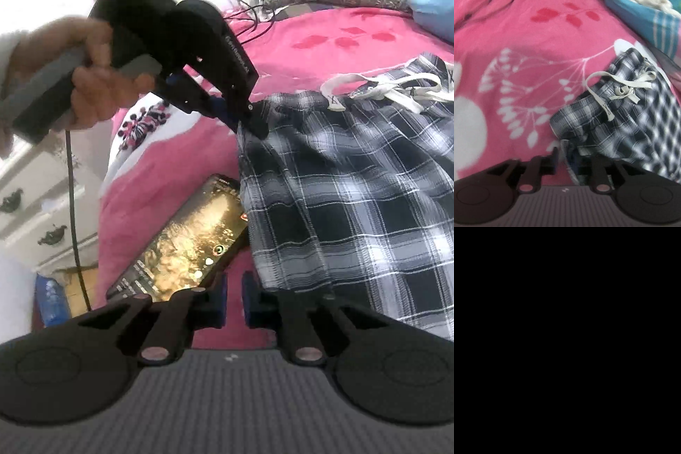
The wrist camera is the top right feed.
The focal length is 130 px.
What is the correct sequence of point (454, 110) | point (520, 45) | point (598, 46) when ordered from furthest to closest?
point (598, 46), point (520, 45), point (454, 110)

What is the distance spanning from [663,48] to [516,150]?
0.462 metres

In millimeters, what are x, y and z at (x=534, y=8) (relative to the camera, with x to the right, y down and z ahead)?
(-75, -246, 225)

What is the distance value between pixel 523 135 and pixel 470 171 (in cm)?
9.8

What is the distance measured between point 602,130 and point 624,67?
0.143 metres

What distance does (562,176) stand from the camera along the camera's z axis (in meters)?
0.174

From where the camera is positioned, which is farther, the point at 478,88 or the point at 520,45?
the point at 520,45

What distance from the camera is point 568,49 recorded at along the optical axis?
228 mm

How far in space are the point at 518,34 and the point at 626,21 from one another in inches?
13.22

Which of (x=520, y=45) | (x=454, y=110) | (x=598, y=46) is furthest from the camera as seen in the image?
(x=598, y=46)

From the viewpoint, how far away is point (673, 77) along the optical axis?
0.337 metres

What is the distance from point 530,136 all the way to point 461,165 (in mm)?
114

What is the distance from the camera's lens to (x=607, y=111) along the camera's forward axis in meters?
0.201

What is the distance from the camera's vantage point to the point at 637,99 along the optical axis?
0.779 feet

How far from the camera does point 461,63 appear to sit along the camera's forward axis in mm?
148

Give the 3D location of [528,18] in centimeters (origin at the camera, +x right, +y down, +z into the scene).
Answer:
(-8.1, -20.1, 21.3)

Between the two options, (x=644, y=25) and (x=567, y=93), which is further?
(x=644, y=25)

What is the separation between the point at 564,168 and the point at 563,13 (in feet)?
1.087

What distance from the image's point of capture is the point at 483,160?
14.1cm

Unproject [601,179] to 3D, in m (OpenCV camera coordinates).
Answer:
(0.019, 0.037, 0.065)

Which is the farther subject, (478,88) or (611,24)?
(611,24)

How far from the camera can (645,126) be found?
24.8 centimetres

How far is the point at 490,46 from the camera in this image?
17.4 cm
